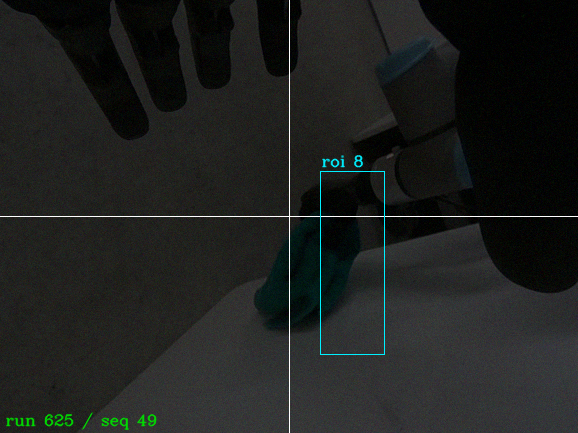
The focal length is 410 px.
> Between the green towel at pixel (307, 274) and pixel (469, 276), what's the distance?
0.212 m.
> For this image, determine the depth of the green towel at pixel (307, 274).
0.575 m.
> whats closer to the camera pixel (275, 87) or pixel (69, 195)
Pixel (69, 195).
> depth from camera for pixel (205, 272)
0.908 m.
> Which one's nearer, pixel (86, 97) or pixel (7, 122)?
Pixel (7, 122).
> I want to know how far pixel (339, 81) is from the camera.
1.833 m.
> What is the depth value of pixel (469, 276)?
0.518 m.
